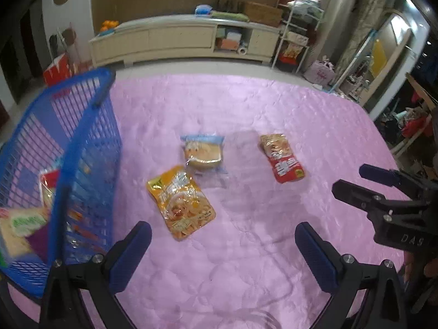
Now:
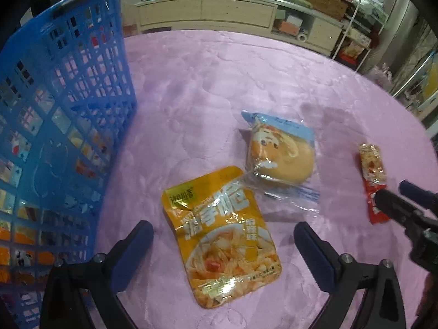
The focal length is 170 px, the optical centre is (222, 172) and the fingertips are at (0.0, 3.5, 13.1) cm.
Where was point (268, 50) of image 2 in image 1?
[199, 87]
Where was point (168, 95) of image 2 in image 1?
[138, 134]
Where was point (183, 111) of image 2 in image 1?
[149, 141]
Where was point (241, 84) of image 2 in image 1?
[180, 118]
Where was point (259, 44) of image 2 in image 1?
[192, 83]
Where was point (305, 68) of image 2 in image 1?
[226, 93]
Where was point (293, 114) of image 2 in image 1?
[213, 129]
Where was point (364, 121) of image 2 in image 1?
[272, 119]
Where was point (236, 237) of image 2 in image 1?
[186, 197]
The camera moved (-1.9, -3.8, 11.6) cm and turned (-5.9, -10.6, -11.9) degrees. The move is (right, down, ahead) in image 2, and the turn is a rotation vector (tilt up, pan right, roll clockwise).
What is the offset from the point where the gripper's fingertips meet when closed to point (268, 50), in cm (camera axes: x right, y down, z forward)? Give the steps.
In image 1: (199, 87)
Lens distortion: too large to triangulate
Depth by eye ≈ 20.9 cm
Right of the camera ≈ 7.3 cm
Down from the camera ≈ -19.1 cm
From the fingertips = (right, down, depth) − fingertips = (7.3, -19.1, 20.9) − (0.0, 3.5, 13.1) = (7.3, -22.6, 7.8) cm
Is that point where the fingertips would close? no
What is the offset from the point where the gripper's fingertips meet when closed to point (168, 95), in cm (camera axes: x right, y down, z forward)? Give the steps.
In image 1: (138, 134)
Lens distortion: too large to triangulate
Depth by eye ≈ 15.3 cm
Right of the camera ≈ -5.5 cm
Down from the camera ≈ -7.7 cm
From the fingertips = (right, down, depth) − fingertips = (-5.5, -7.7, 15.3) − (0.0, 3.5, 13.1) = (-5.5, -11.2, 2.2) cm
Is that point where the fingertips would close? no
